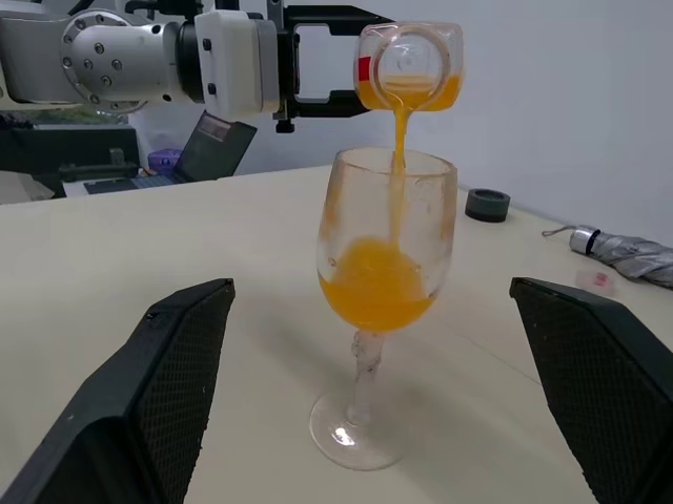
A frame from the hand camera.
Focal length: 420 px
Prompt: Tell me how far into the scene pixel (249, 355) sits, measured from the camera. In centimeters, please. No need to be exact.
Response: roughly 32 cm

Prompt: Tell me how far into the scene pixel (65, 37) sits, measured from the camera. In centimeters, please. No need to be exact.
Response: roughly 24 cm

Prompt: Tell me how far into the scene pixel (596, 428) sits, measured from the camera. In centimeters, please. No need to be exact.
Response: roughly 7 cm

Prompt: Tell me how far into the scene pixel (144, 18) sits, measured from the camera. In centimeters, please. No need to be exact.
Response: roughly 25 cm

